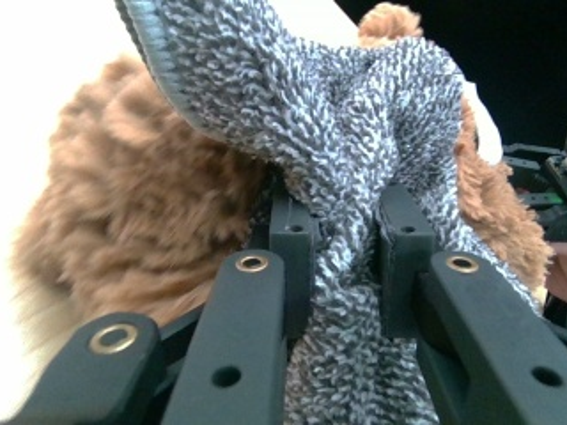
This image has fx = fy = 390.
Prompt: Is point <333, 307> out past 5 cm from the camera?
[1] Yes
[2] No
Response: 1

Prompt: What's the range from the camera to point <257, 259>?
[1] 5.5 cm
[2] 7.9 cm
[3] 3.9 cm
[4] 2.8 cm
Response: 2

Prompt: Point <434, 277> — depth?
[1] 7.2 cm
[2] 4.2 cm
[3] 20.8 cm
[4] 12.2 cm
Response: 1

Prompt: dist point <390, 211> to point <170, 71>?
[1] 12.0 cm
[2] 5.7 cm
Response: 2

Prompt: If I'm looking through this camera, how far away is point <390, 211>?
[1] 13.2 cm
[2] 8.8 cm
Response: 2

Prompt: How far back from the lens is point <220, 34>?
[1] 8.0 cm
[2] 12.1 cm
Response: 1

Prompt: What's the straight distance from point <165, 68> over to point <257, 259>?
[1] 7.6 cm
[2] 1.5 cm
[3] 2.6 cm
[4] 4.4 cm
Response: 4

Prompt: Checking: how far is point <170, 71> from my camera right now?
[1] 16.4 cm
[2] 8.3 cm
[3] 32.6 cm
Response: 2

